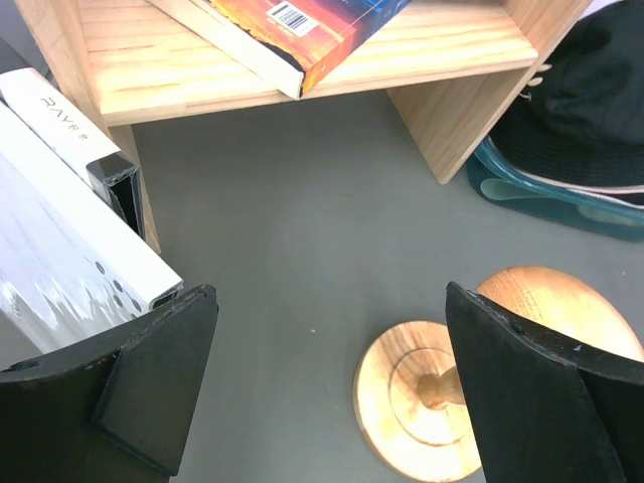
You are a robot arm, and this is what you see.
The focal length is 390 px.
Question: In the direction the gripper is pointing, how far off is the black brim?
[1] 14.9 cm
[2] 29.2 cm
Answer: 2

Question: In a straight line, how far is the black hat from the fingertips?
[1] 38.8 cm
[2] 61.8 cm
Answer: 1

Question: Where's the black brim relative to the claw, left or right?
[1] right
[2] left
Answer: 1

